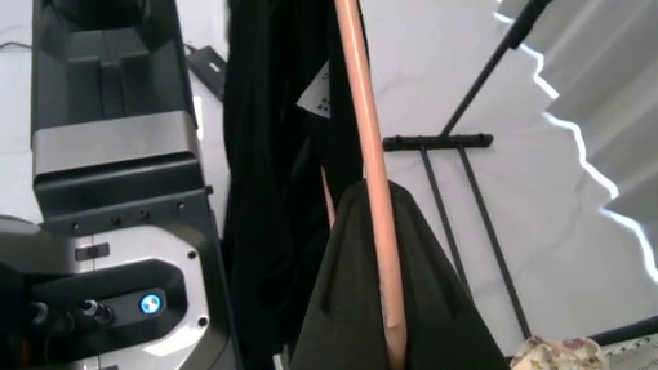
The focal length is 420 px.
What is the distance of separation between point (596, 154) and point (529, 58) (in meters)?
0.487

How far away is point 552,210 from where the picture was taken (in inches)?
54.28

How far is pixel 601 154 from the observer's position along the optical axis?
148.6 centimetres

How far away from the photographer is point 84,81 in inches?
16.95

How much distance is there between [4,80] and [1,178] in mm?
338

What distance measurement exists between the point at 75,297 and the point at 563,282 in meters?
1.316

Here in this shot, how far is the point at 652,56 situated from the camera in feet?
4.042

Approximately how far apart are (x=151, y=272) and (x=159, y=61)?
22.8 cm

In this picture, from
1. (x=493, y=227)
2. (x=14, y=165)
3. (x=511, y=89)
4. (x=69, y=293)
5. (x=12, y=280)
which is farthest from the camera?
(x=511, y=89)

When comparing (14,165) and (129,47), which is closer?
(129,47)

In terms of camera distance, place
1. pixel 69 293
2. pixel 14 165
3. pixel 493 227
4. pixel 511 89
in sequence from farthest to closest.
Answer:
pixel 511 89, pixel 493 227, pixel 14 165, pixel 69 293

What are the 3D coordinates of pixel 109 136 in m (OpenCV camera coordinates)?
(-0.210, -0.047, 0.403)

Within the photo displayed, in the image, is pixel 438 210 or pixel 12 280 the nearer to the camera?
pixel 12 280

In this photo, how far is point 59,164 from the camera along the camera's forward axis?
38.3cm

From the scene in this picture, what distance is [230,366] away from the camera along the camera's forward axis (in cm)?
35.2

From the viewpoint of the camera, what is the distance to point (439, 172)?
4.552ft

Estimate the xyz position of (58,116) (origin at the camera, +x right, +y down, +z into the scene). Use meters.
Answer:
(-0.261, -0.066, 0.408)

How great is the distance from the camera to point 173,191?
0.413 metres

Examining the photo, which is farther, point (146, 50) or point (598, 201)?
point (598, 201)

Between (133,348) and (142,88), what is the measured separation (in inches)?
10.10

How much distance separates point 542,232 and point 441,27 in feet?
3.031

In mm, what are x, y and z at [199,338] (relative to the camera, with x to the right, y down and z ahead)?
(-108, 129, 346)

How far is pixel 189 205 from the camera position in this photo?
41.3 cm
